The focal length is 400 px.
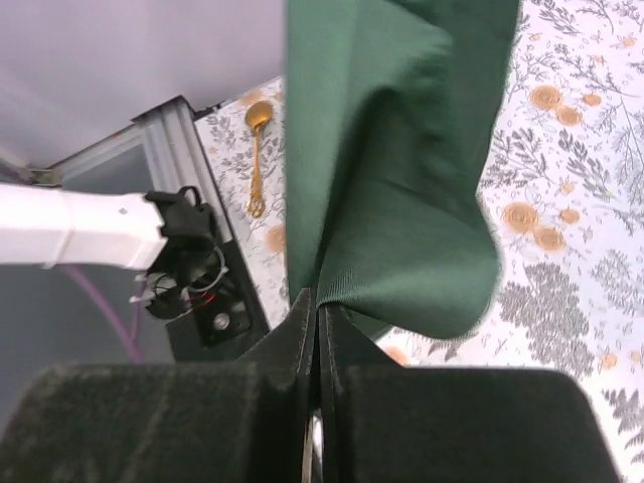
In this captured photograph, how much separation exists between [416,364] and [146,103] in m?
0.57

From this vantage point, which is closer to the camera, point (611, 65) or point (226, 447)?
point (226, 447)

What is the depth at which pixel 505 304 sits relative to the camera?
0.45m

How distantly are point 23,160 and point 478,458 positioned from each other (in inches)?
31.76

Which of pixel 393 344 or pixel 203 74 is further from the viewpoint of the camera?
pixel 203 74

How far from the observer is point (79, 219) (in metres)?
0.33

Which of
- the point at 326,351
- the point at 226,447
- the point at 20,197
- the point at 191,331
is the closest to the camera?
the point at 226,447

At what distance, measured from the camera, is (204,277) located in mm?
493

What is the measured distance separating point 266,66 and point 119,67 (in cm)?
22.7

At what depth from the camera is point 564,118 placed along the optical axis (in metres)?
0.51

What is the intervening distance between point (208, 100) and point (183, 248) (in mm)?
368

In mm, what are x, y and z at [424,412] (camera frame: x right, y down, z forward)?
(8, 13, 31)

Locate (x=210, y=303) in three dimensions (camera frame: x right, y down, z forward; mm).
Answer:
(-146, 75, 518)

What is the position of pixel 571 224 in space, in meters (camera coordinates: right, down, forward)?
(0.294, -0.025, 0.463)

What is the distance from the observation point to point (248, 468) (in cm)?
3.3

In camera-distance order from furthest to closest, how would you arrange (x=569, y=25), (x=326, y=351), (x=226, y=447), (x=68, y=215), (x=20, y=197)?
(x=569, y=25) > (x=68, y=215) > (x=20, y=197) > (x=326, y=351) > (x=226, y=447)

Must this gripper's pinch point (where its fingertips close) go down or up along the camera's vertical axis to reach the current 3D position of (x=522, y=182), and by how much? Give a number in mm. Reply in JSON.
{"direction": "up", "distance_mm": 99}

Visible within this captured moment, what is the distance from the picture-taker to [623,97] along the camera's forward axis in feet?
1.66

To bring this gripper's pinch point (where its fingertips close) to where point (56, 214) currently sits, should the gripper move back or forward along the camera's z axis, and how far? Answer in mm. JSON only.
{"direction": "forward", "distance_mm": 170}

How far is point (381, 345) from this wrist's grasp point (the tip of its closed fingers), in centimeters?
33.3

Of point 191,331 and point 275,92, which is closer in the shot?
point 191,331

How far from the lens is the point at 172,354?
50.9 centimetres

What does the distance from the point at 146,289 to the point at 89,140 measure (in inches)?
11.98

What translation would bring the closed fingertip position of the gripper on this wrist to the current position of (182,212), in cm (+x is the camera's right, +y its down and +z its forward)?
(-15.0, -5.5, 27.9)

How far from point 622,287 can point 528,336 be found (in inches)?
4.58

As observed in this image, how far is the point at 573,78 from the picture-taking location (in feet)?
1.73

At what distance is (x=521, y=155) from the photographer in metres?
0.51
